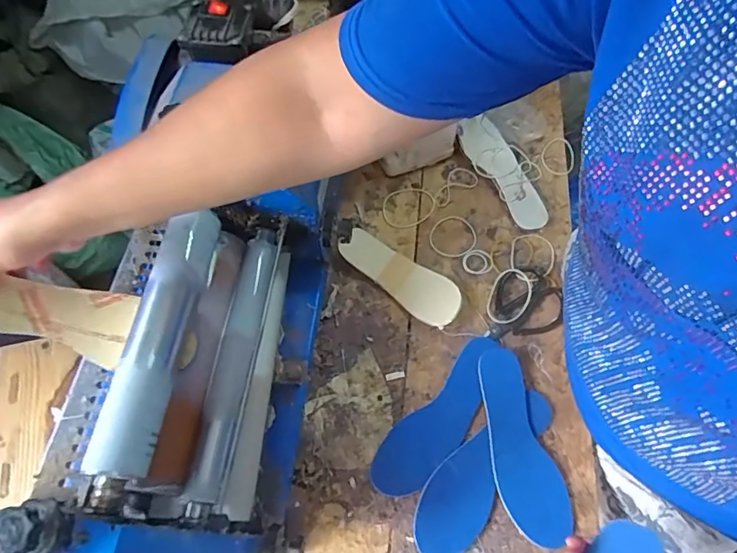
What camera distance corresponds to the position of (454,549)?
21.34 inches

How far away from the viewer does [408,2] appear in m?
0.262

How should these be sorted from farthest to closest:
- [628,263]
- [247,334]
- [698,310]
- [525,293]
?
1. [525,293]
2. [247,334]
3. [628,263]
4. [698,310]

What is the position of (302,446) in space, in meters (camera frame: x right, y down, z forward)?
(-0.077, 0.203, 0.603)

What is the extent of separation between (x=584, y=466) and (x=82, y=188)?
22.95 inches

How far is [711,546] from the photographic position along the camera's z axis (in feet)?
1.536

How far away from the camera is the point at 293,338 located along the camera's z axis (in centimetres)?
62.0

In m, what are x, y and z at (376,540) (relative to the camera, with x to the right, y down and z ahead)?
(0.010, 0.293, 0.557)

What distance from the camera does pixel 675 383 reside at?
28.0 cm

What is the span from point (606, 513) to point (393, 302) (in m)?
0.392

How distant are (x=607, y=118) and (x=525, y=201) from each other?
0.528 m

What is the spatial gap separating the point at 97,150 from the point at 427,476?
1.195m

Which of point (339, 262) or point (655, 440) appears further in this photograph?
point (339, 262)

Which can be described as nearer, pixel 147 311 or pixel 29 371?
pixel 147 311

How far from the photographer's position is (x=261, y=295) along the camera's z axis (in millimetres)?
573

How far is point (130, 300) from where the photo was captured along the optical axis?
1.693 ft

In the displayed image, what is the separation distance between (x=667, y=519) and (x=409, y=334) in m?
0.354

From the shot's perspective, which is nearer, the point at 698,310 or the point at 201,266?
the point at 698,310

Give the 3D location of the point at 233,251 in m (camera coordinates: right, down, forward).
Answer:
(-0.150, -0.028, 0.570)

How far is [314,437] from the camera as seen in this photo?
60.2 cm

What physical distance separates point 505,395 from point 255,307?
1.057 ft

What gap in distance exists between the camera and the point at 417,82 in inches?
11.01

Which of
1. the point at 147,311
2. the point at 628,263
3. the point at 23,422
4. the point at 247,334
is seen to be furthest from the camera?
the point at 23,422
